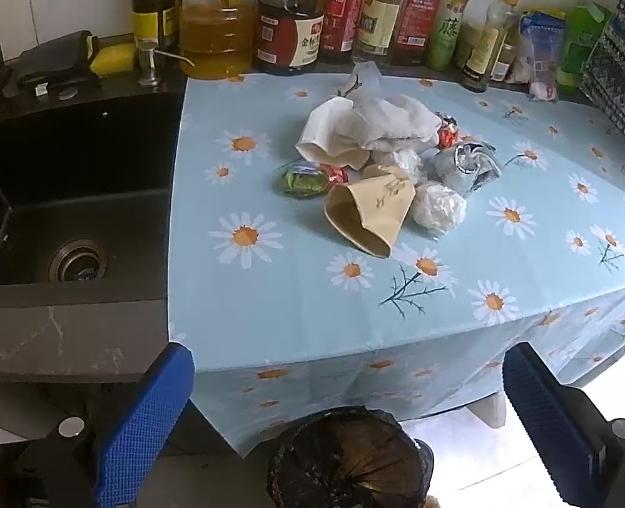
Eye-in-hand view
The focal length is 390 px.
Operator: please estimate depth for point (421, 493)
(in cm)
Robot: Approximately 51cm.
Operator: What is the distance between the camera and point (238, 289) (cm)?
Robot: Approximately 33cm.
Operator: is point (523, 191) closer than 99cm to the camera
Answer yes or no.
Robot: Yes.
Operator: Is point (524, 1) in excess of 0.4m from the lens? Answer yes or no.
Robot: Yes.
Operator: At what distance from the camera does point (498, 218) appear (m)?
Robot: Approximately 0.41m.
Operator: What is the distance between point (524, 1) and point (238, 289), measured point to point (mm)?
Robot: Approximately 726mm.
